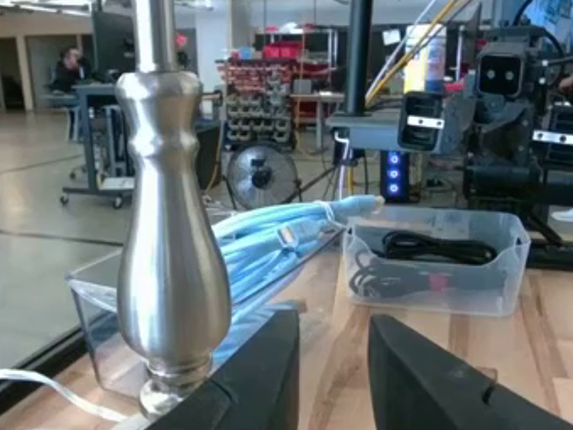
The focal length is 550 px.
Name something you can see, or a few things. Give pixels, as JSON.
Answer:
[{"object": "black USB cable", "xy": [423, 248]}]

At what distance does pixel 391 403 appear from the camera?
0.09 m

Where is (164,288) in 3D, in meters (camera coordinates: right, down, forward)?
(-0.062, 0.037, 0.275)

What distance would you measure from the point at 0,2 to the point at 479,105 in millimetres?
5229

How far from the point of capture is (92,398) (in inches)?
15.00

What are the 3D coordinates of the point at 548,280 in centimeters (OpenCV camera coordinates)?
(24.9, 6.2, 51.8)

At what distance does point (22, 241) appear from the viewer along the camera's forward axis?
10.486 ft

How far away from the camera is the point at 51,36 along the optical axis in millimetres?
4942

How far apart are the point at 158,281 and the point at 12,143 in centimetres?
530.5

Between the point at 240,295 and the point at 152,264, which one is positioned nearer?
the point at 152,264

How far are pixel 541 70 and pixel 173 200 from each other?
42.4cm

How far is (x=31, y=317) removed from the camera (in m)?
2.29

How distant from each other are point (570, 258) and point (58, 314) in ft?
7.25

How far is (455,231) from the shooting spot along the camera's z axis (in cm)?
59.3

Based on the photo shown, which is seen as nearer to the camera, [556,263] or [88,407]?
[88,407]

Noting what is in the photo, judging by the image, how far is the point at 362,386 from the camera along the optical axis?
0.38 meters

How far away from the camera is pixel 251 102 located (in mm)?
3814

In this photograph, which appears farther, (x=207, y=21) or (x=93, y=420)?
(x=207, y=21)
